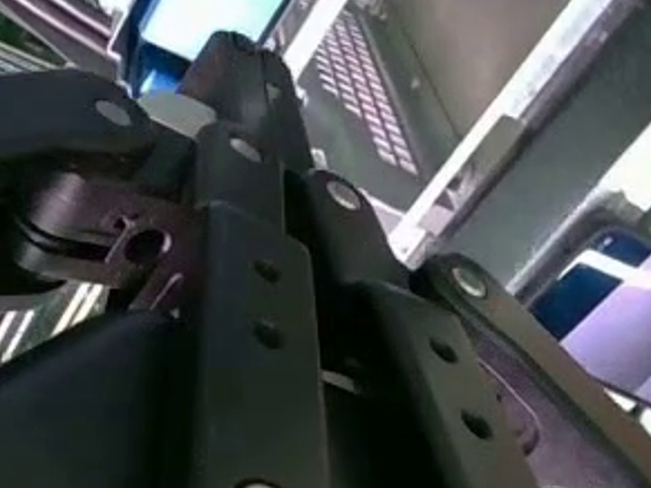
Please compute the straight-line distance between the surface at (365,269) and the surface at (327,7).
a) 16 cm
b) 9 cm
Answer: b
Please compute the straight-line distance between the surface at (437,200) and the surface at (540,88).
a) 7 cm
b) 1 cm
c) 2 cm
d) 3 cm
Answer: d
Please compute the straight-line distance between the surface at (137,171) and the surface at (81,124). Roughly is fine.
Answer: 1 cm
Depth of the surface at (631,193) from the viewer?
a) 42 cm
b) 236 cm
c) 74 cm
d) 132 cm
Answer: a
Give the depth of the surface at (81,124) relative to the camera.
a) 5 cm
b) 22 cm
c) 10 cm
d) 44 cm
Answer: c
